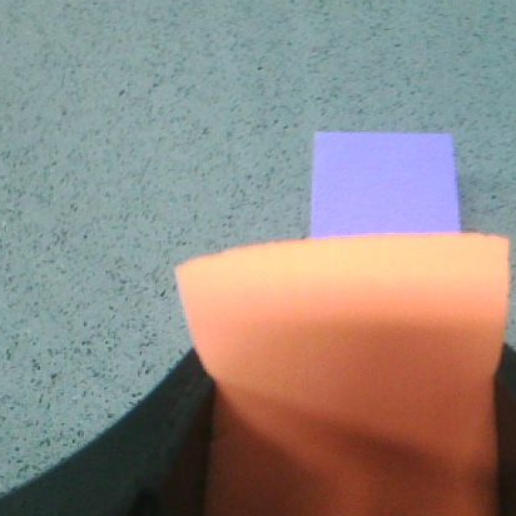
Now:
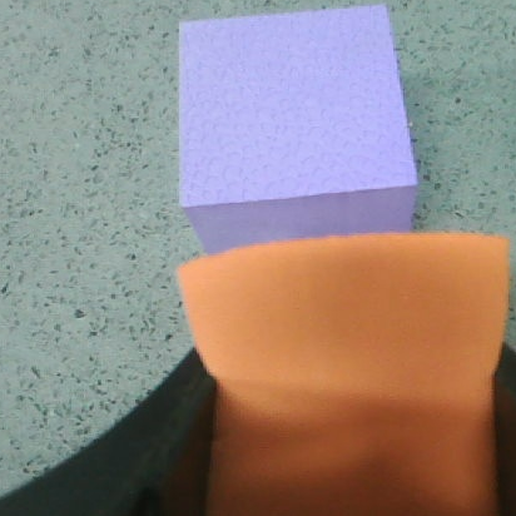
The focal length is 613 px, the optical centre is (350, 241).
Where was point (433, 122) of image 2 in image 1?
[474, 210]
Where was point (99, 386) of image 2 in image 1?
hidden
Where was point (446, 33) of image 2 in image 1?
[489, 146]
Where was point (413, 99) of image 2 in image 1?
[461, 192]
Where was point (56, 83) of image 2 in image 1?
[206, 153]
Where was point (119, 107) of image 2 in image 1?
[249, 175]
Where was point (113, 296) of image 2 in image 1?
hidden
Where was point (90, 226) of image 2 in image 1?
hidden
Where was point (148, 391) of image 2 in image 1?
hidden
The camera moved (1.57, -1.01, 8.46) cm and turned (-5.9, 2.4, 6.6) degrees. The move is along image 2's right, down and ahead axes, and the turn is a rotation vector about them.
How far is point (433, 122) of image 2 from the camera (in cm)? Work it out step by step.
Match in image 1: (474, 210)
Lens distortion: small
With the camera's turn undone = (474, 210) rotated by (5.9, -2.4, -6.6) degrees = (441, 134)
Disparity in y = 134 - 122 = 12 px
Pixels from centre = 134 - 241 = -107 px
Depth = (focal length * move down - pixels from centre * move ahead) / disparity = (613 * (-1.01) - (-107) * 8.46) / 12 = (-619.13 - (-905.22)) / 12 = 286.09 / 12 = 23.8 cm
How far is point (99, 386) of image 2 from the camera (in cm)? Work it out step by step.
Match in image 1: hidden, so can't triangulate
Estimated depth ~ 19.4 cm
